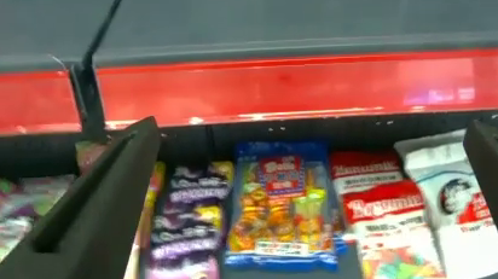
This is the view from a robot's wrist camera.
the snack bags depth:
612 mm
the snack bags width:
162 mm
